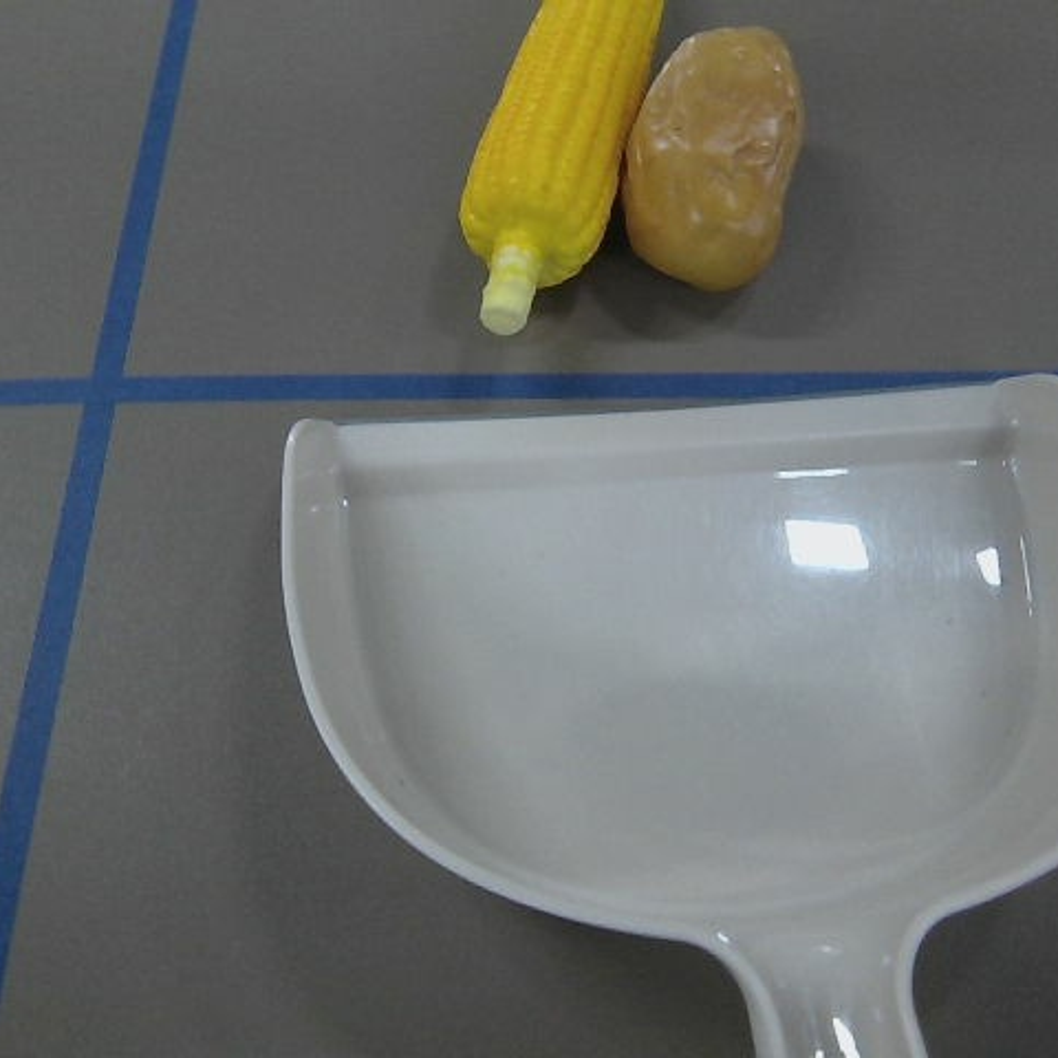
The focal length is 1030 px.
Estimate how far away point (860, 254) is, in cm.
36.6
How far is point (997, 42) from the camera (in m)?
0.417
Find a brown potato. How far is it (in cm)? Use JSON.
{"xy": [717, 133], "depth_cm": 33.1}
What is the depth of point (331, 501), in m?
0.315
